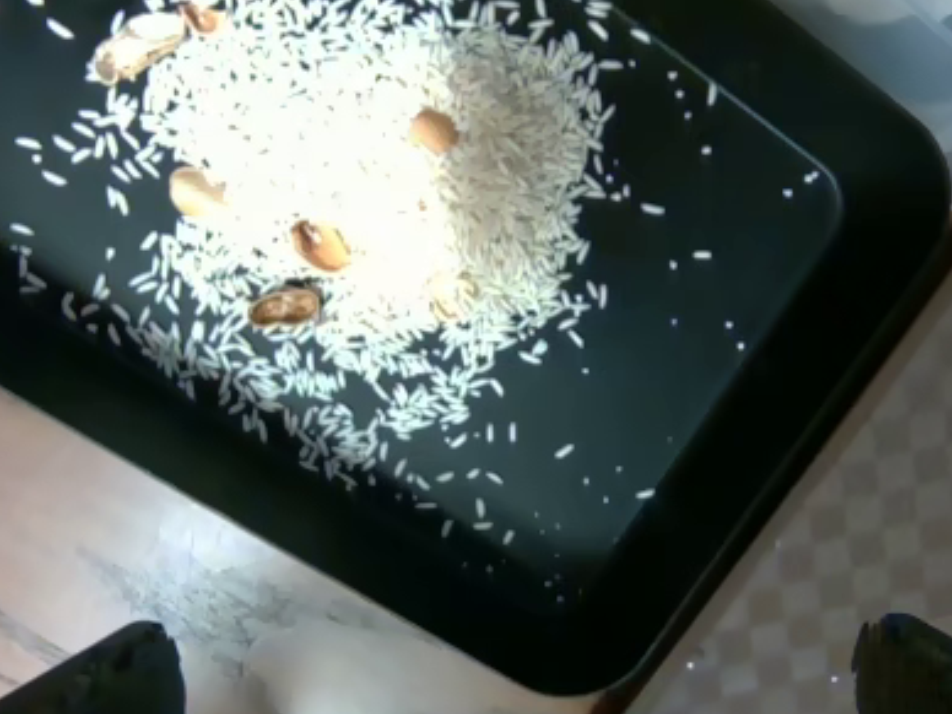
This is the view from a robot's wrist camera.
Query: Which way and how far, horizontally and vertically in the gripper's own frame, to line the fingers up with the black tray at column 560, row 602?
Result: 1.6 centimeters right, 10.8 centimeters down
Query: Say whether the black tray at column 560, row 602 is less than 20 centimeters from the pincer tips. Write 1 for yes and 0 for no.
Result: 1
